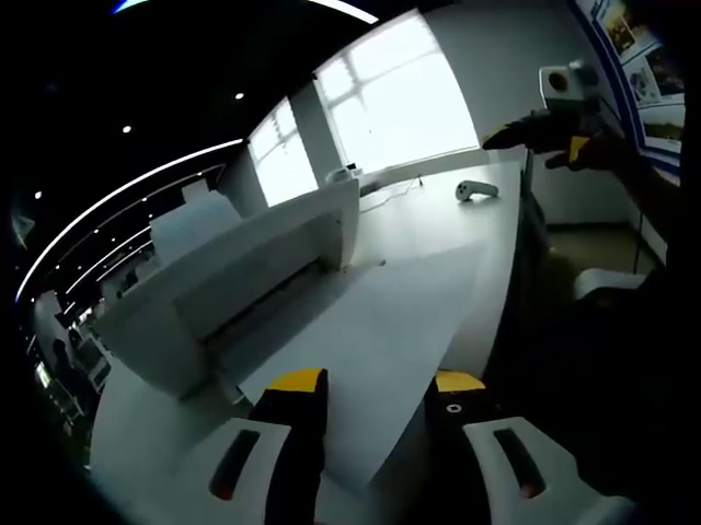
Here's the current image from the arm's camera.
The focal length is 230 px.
Judging by depth only, is point (372, 146) nearer to the viewer than point (233, 369)? Return a boolean.
False

Which is at a greater distance from the camera, point (299, 162) or point (392, 343)? Reply in plain English.
The farther one is point (299, 162).

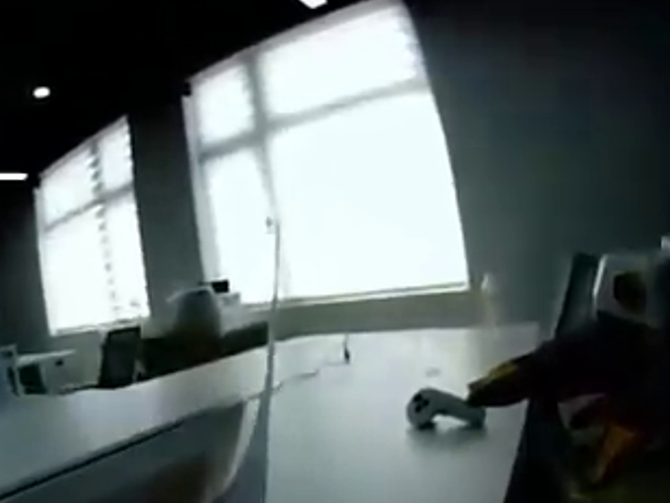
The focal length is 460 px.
Judging by depth only, is point (330, 150) nearer to the viewer than point (24, 291)? Return a boolean.
True

Which is at a greater distance from the camera, point (454, 363) or point (146, 356)? Reply in plain English.
The farther one is point (146, 356).

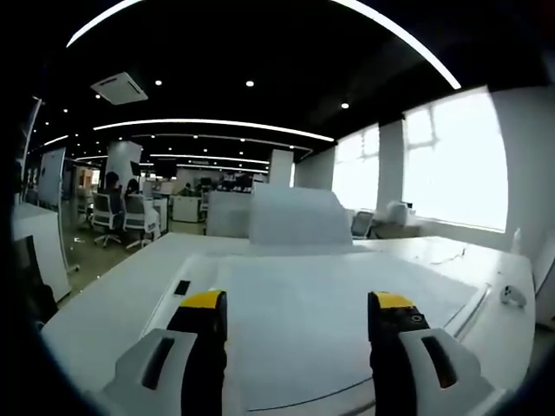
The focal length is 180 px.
Judging by depth only, is point (417, 188) nearer to the viewer than point (193, 179)? Return a boolean.
True

Which is at a greater distance from the camera, point (385, 216) or point (384, 245)? Reply in plain English.
The farther one is point (385, 216).

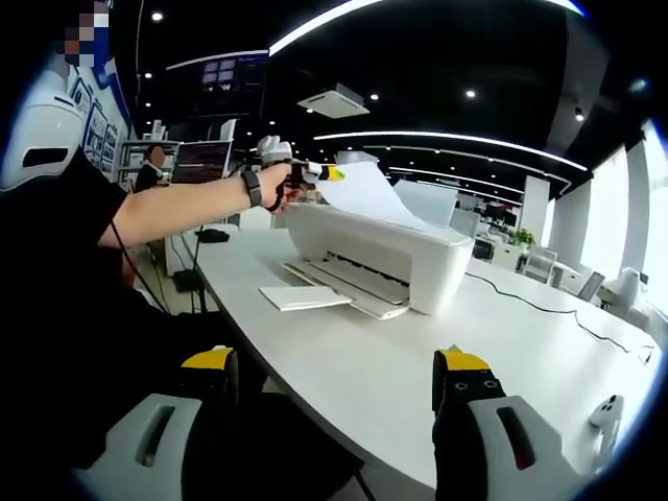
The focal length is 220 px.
Judging by depth only, is point (225, 354) nearer to the viewer than point (515, 187)? Return a boolean.
True

Which is at a greater distance from the camera, point (388, 344) or point (390, 168)? Reply in plain English.
The farther one is point (390, 168).

